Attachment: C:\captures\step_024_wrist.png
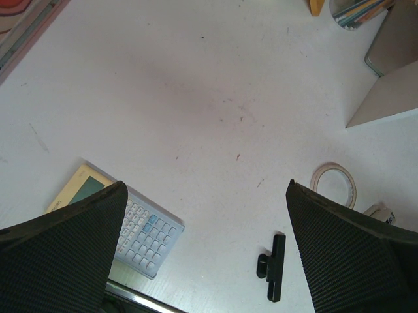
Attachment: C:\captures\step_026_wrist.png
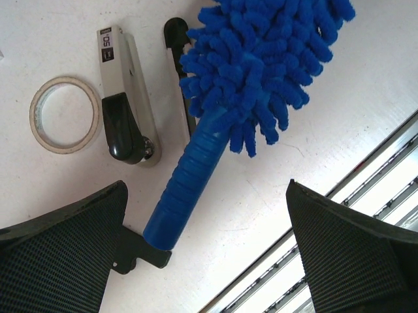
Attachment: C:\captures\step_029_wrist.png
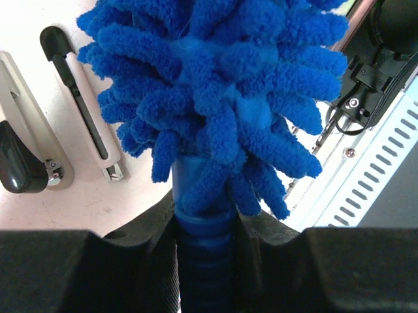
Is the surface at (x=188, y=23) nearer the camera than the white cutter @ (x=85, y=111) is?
yes

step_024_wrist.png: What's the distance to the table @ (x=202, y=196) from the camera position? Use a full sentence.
The picture puts the table @ (x=202, y=196) at a depth of 383 millimeters.

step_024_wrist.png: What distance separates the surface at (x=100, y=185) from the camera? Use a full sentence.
The distance between the camera and the surface at (x=100, y=185) comes out to 336 millimeters.

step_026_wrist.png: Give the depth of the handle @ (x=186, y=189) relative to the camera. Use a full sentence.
Seen from the camera, the handle @ (x=186, y=189) lies at a depth of 158 millimeters.

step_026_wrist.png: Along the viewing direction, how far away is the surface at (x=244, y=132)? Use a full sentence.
From the lens, the surface at (x=244, y=132) is about 159 millimeters away.

